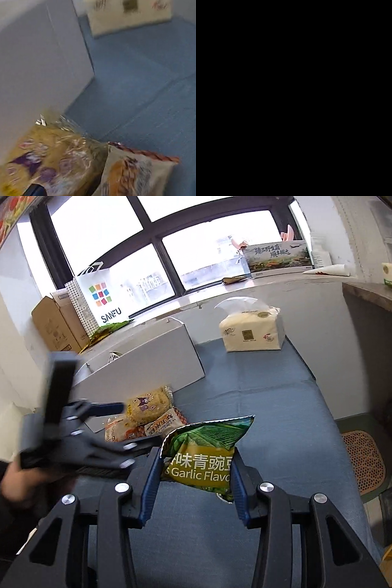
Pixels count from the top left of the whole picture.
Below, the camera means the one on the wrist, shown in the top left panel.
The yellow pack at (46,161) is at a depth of 16.0 cm.
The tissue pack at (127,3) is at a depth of 29.7 cm.
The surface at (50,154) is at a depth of 16.4 cm.
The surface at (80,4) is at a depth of 41.9 cm.
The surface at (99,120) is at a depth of 20.9 cm.
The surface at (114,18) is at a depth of 31.2 cm.
